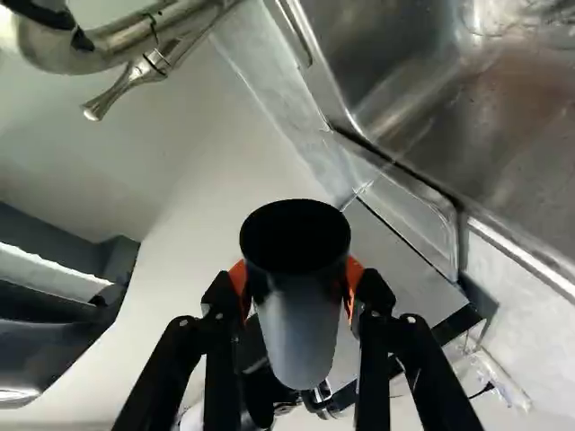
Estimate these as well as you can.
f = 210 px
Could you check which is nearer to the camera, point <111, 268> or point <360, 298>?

point <360, 298>

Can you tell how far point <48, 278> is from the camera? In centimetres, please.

around 29.3 cm

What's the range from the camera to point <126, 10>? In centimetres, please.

around 30.0 cm

